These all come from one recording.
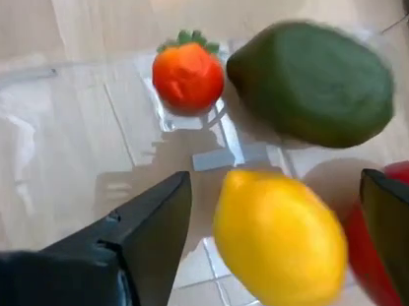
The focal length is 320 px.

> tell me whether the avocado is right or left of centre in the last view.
right
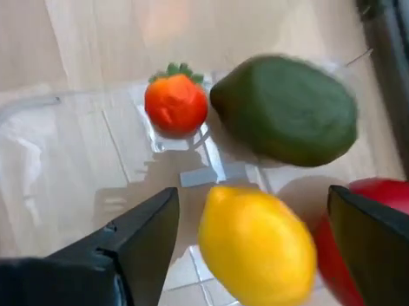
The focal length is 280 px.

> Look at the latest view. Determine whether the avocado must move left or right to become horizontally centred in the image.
left
